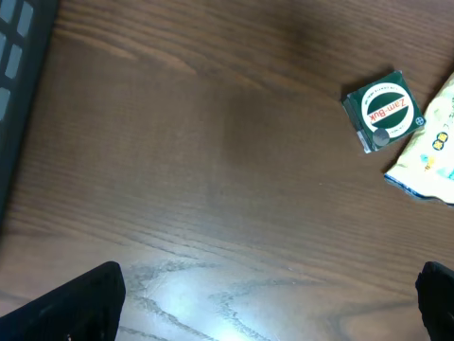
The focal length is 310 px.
Camera-to-green packet range?
(A) 81.9 cm
(B) 50.0 cm
(C) 30.6 cm
C
I'm about to grab the green packet. How wide is it?
(A) 11.0 cm
(B) 6.7 cm
B
